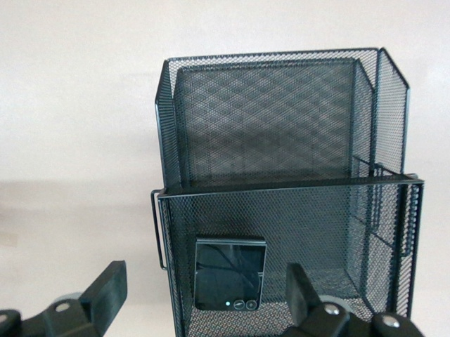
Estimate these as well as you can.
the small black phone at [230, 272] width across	7.0 centimeters
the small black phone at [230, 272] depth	28.0 centimeters
